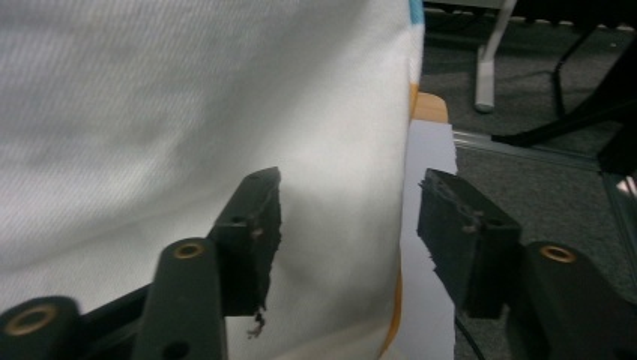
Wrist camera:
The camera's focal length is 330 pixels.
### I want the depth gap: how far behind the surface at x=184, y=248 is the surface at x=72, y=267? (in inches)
1.3 inches

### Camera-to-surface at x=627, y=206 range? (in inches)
39.8 inches

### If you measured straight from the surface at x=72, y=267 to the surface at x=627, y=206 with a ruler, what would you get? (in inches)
54.5 inches

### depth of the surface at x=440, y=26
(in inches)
69.1 inches

